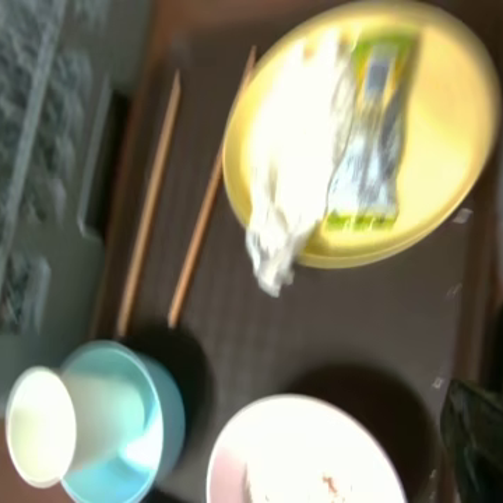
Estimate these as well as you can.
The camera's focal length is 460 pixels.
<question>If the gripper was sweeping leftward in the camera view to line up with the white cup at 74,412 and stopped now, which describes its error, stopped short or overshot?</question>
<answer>stopped short</answer>
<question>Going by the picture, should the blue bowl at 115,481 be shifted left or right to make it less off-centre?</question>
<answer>right</answer>
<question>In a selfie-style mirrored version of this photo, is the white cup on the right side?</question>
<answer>yes</answer>
